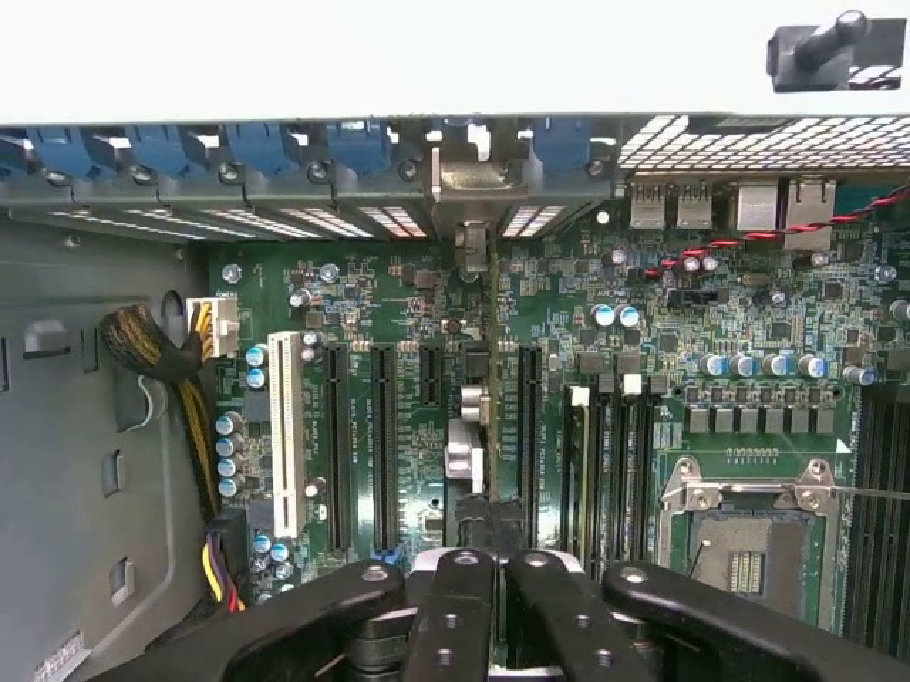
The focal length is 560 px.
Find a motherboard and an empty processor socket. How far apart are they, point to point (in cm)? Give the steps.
Motherboard: pixel (710, 327), depth ≈ 23.2 cm
Empty processor socket: pixel (748, 534), depth ≈ 23.8 cm
Offset across the image ≈ 9.1 cm
Depth offset = 23.8 - 23.2 = 0.6 cm
Straight-line distance = √(offset across the image² + depth offset²) = √(9.1² + 0.6²) = 9.1 cm
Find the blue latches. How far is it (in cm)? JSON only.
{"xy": [255, 141], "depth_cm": 11.1}
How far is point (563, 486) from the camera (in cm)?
24.0
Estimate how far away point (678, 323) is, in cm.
23.3
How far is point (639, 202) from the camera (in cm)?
21.3
